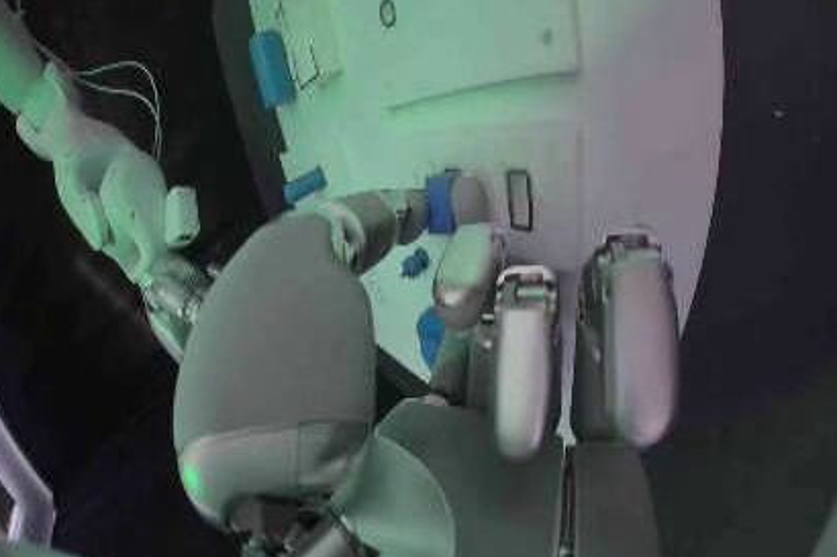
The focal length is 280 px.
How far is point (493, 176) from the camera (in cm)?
12.7
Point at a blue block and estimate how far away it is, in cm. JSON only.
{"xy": [268, 49], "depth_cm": 21.8}
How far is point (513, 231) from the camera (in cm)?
13.0
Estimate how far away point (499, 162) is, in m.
0.122
